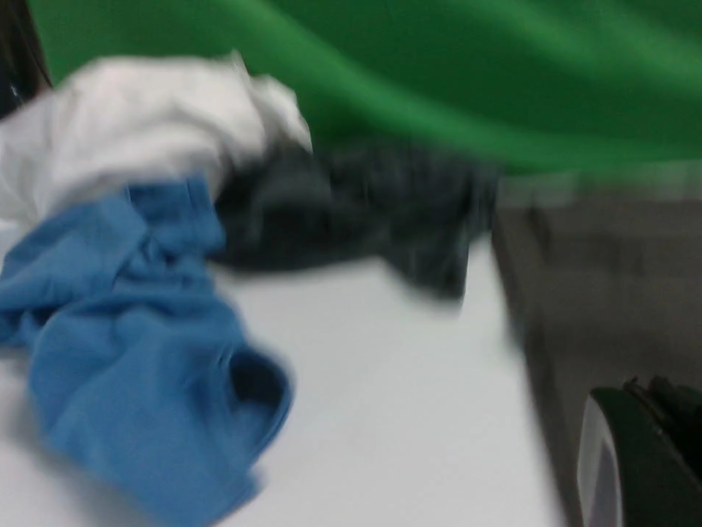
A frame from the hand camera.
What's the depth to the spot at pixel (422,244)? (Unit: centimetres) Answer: 52.9 centimetres
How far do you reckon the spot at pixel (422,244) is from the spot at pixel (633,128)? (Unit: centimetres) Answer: 26.7 centimetres
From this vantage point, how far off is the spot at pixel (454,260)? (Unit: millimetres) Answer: 489 millimetres
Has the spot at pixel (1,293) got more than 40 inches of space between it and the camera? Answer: No
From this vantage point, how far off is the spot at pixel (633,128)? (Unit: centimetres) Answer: 63.1 centimetres
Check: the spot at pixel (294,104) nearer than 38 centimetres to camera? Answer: No
